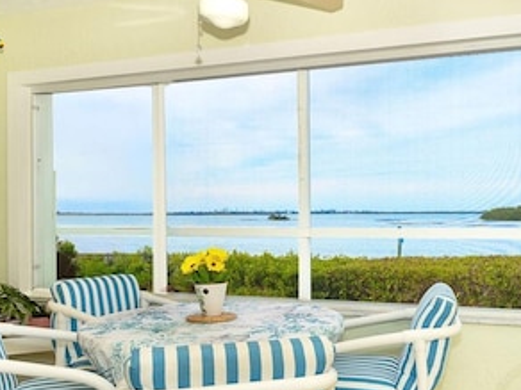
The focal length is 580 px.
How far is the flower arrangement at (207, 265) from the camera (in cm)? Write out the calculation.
Endpoints: (180, 265), (227, 265)
Real size ≈ 22.4 cm
Apparent size = 227 - 180 = 47 px
Depth = focal length × real size / apparent size = 580 × 22.4 / 47 = 276.4 cm
